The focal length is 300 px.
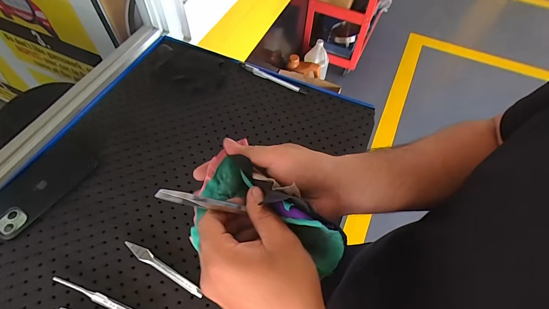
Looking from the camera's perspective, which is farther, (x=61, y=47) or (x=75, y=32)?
(x=61, y=47)

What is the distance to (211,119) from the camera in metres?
0.529

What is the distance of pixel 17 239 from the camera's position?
41.8 cm

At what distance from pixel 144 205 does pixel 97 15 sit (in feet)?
1.823

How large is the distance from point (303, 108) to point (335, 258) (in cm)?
32.6

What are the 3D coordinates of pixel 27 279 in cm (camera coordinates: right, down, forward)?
(-31.7, 16.0, 39.1)

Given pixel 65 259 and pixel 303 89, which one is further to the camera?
pixel 303 89

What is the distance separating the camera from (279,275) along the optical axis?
224 millimetres

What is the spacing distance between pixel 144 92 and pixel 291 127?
0.279 m

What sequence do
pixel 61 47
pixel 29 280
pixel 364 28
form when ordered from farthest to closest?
pixel 364 28, pixel 61 47, pixel 29 280

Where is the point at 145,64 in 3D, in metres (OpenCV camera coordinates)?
(-0.248, -0.174, 0.587)

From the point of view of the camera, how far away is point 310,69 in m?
1.644

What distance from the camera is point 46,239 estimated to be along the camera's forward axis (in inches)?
16.53

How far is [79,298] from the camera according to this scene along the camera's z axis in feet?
1.242

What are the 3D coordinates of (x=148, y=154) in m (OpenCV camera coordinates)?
(-0.204, 0.000, 0.493)

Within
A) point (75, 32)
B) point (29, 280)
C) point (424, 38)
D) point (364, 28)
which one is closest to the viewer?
point (29, 280)

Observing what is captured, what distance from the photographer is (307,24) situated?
1838 millimetres

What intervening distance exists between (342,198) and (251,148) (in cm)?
10.5

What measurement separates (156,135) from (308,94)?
28.1 centimetres

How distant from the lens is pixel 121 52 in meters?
0.736

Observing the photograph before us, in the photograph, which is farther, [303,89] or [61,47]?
[61,47]

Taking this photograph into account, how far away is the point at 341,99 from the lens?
56.7 centimetres

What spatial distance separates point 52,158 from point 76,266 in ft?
0.580
